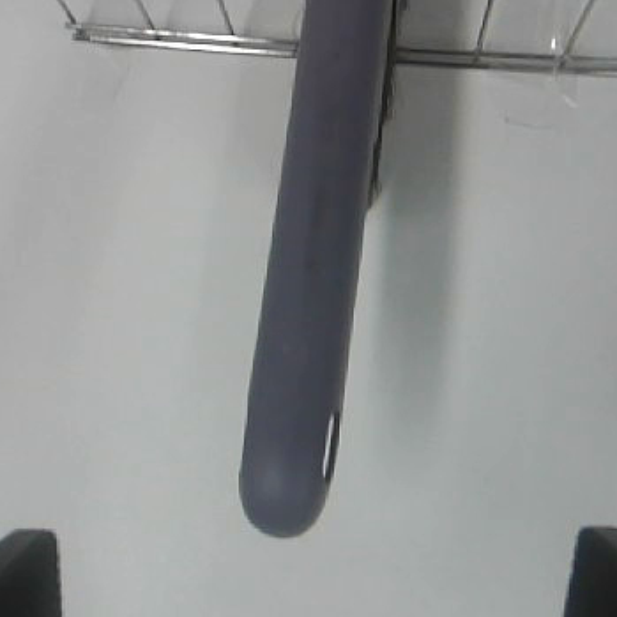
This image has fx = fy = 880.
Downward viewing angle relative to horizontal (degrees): 82
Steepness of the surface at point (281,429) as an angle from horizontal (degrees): 5
